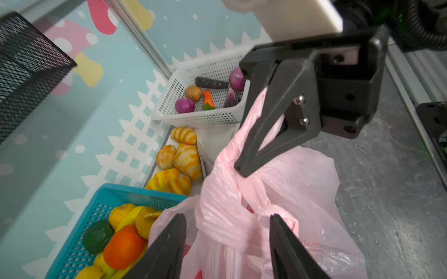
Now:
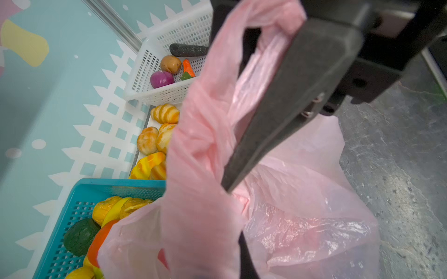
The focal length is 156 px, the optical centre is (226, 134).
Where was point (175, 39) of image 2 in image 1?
[200, 73]
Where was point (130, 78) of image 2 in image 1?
[159, 101]
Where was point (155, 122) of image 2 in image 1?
[174, 141]
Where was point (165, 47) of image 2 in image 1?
[191, 78]
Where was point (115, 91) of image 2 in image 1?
[144, 110]
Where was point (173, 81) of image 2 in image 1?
[194, 107]
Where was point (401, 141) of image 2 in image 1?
[390, 188]
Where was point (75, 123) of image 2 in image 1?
[109, 134]
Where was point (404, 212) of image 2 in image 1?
[391, 254]
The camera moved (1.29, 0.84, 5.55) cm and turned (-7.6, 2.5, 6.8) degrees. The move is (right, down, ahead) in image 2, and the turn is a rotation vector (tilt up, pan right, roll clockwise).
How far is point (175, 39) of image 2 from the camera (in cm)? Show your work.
In image 1: (200, 73)
Lens distortion: small, but non-square pixels can throw off triangulation
Depth ~ 54.6 cm
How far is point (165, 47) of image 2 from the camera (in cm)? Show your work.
In image 1: (191, 78)
Lens distortion: small, but non-square pixels can throw off triangulation
Depth ~ 57.2 cm
